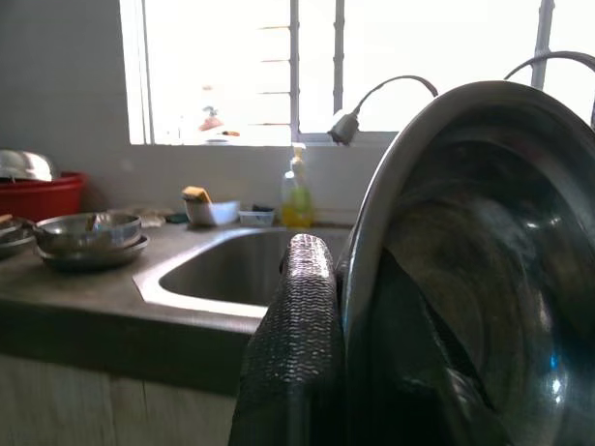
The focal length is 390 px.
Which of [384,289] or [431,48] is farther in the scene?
[431,48]

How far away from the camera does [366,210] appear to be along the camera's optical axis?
0.256ft

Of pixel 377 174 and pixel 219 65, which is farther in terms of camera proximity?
pixel 219 65

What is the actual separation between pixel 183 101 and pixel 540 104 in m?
1.12

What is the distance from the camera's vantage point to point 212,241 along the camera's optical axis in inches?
31.27

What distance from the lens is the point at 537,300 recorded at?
0.520ft

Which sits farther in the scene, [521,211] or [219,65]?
[219,65]

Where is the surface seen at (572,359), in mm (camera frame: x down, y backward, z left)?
(53, -152, -107)

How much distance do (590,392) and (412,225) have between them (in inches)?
3.60

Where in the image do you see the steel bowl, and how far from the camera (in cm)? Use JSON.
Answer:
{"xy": [476, 271], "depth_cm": 15.5}

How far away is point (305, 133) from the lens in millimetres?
1033

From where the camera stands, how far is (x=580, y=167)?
0.14m

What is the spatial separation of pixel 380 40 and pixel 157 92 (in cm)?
63.3

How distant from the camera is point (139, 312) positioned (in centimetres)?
45.7

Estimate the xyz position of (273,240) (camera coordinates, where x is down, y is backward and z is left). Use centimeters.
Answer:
(3.9, -90.4, 5.5)

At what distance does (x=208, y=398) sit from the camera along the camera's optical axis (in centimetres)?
45.9

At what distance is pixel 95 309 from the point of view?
0.47 metres

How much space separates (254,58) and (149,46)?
0.30m
